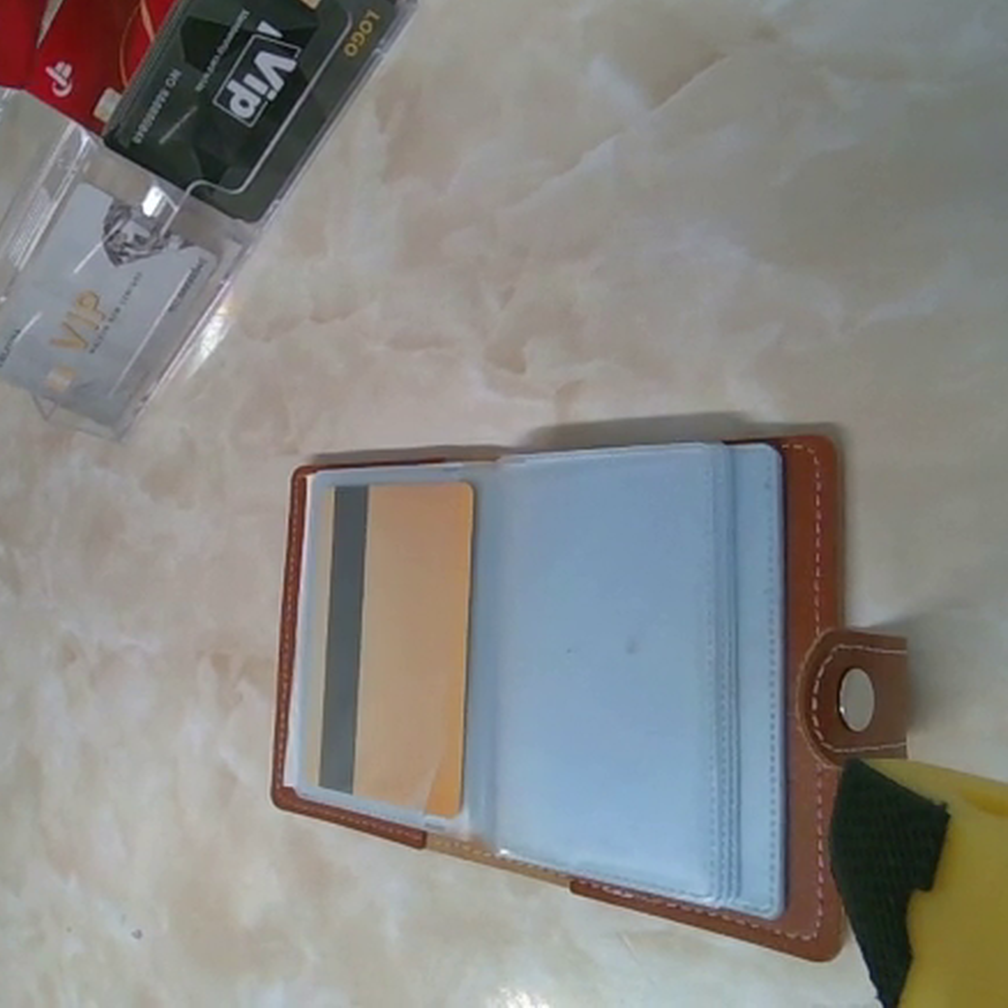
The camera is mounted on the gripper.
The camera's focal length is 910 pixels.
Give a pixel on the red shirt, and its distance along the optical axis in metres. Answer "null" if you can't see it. null
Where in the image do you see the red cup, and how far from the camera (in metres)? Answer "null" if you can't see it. null
Where in the image do you see a white card, and how far from the camera (in metres)? Answer "null" if you can't see it. (104, 298), 0.332 m
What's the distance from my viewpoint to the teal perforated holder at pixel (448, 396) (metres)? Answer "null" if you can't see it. null
For my lab report, what is the width of the card holder at pixel (600, 674) (metres)? Answer "null" if you can't see it. 0.102 m
Give me the range from the camera to the orange card. I need it in metres. Answer "null" if you can't see it. 0.245 m
